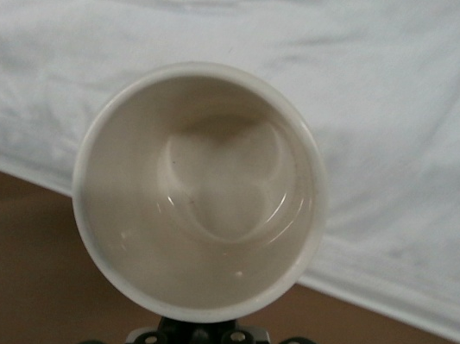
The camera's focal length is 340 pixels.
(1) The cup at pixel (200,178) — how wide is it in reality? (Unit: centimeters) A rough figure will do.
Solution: 9cm
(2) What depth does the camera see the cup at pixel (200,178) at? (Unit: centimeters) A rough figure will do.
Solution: 19cm
